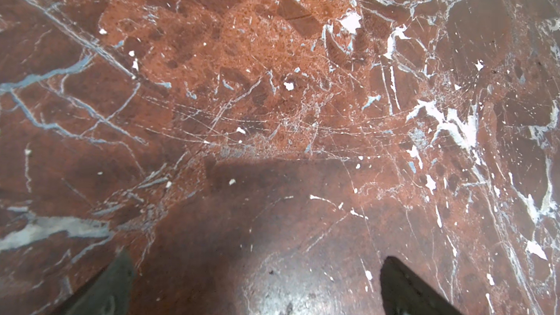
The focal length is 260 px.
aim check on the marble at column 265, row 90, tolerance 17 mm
Nope
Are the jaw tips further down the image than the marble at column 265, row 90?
Yep
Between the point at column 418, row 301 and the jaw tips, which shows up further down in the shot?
The point at column 418, row 301
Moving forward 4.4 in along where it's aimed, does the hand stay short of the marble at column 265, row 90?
Nope
